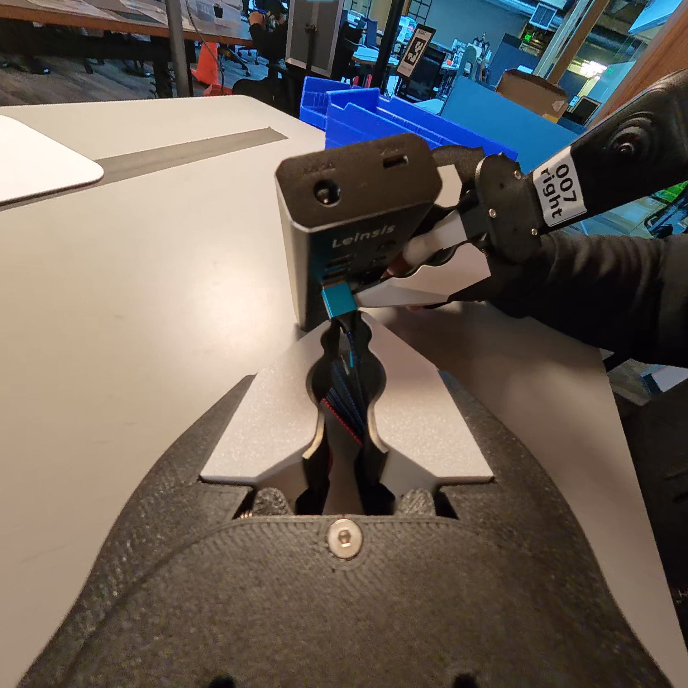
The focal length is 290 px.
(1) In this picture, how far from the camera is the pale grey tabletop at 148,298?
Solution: around 22.3 cm
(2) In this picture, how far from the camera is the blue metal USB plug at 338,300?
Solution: around 13.7 cm
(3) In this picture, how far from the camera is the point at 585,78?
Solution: around 439.8 cm
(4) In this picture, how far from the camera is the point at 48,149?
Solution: around 30.1 cm
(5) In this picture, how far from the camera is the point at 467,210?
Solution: around 19.0 cm
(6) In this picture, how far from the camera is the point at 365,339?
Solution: around 11.9 cm
